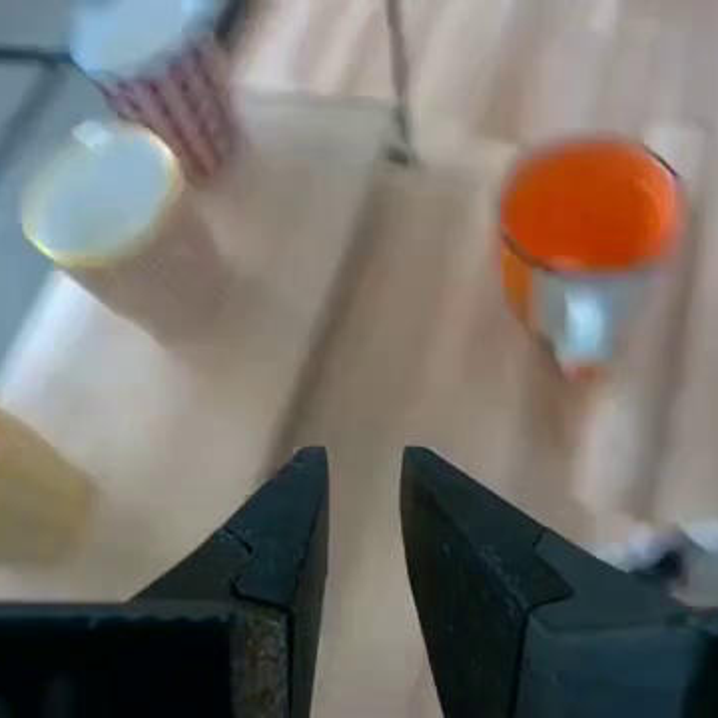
Can you estimate how wide the yellow-rimmed cup at pixel <112, 220> actually is?
A: 11.1 centimetres
B: 7.7 centimetres
C: 16.0 centimetres
Answer:
B
How long would the yellow-rimmed cup at pixel <112, 220> be if I held it up to a ruler?
A: 22.7 centimetres
B: 6.2 centimetres
C: 11.9 centimetres
Answer:
C
Do you know how wide the orange-rimmed cup at pixel <591, 198> is?
A: 8.3 centimetres
B: 4.0 centimetres
Answer:
A
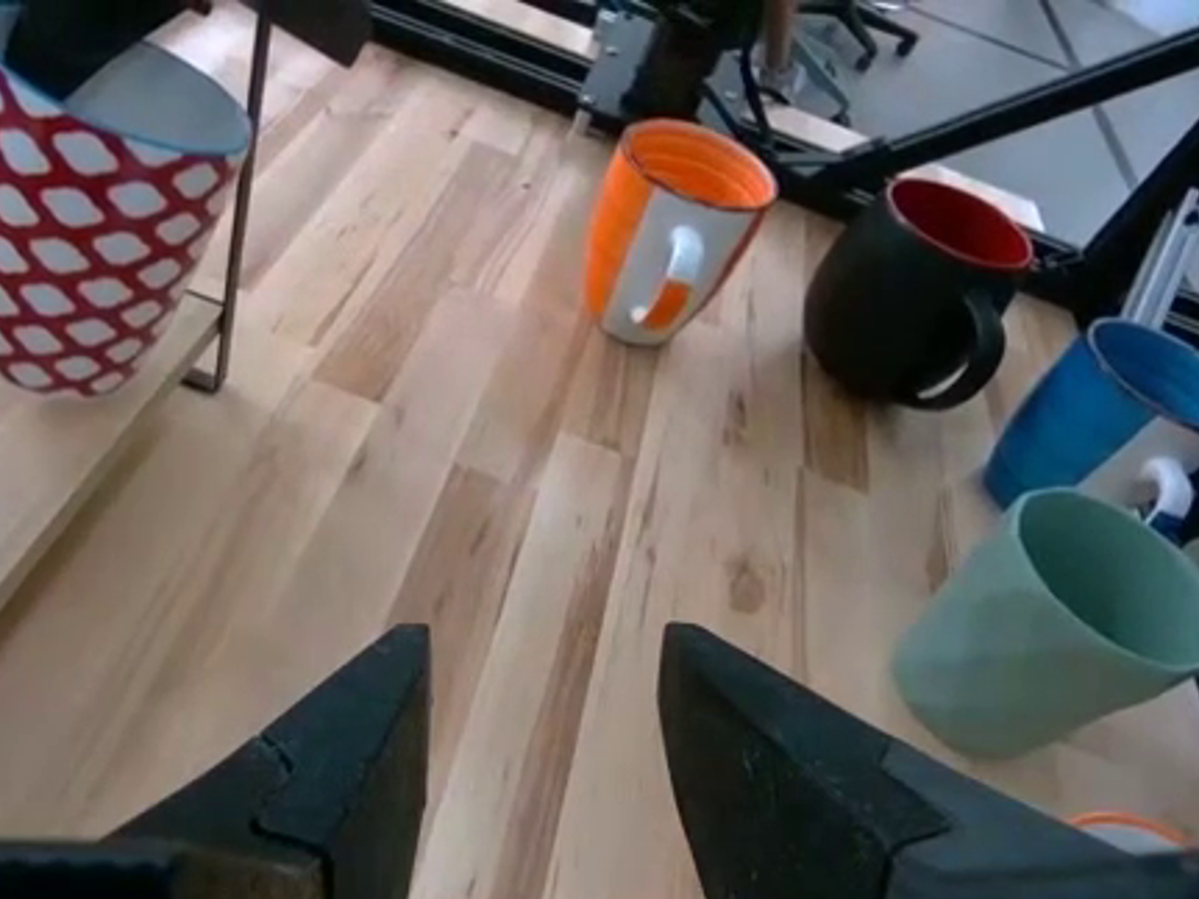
Can you estimate how wide the orange-rimmed white ceramic mug at pixel <696, 240> actually is?
A: 15.2 centimetres
B: 52.4 centimetres
C: 8.2 centimetres
D: 28.2 centimetres
Answer:
C
How long would the orange-rimmed white ceramic mug at pixel <696, 240> be if I held it up to a ruler?
A: 20.5 centimetres
B: 12.2 centimetres
Answer:
B
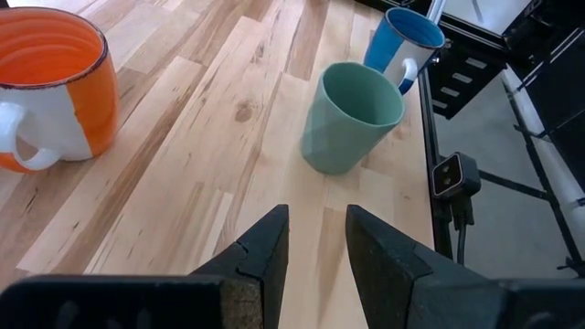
Can you estimate how wide the green mug at pixel <330, 152> actually is?
A: 5.3 centimetres
B: 7.8 centimetres
C: 11.3 centimetres
Answer:
B
How long would the green mug at pixel <330, 152> be if I held it up to a ruler?
A: 6.1 centimetres
B: 24.5 centimetres
C: 12.2 centimetres
D: 3.1 centimetres
Answer:
C
